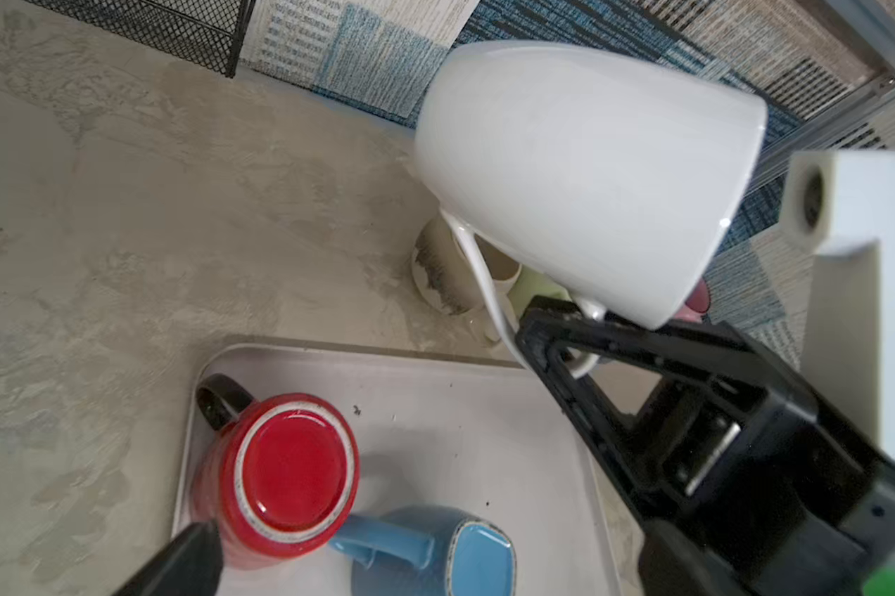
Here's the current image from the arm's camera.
Seen from the hand camera, aiming at the speckled blue ceramic mug @ (x=432, y=578) calls for a shift down.
From the end effector fingertips to the red mug @ (x=277, y=476) it is 20.0 cm.
Laterally, the tray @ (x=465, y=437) lies away from the gripper tips by 2.6 cm to the right.
In this image, the depth of the tray is roughly 41.9 cm.
